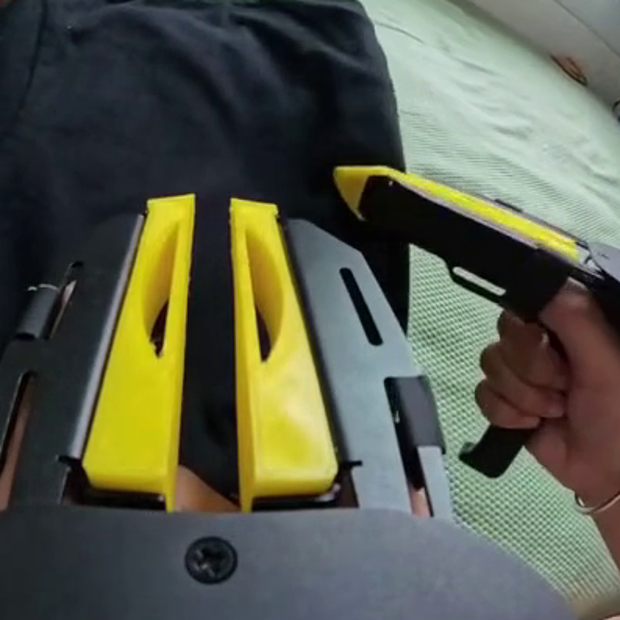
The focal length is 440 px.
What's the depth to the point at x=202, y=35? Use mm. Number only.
312
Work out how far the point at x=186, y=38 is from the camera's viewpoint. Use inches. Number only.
11.9
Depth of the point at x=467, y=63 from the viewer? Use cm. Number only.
117.7
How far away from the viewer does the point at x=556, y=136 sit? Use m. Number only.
1.207
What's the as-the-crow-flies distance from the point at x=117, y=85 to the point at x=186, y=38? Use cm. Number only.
9.2
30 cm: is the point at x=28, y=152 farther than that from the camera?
no
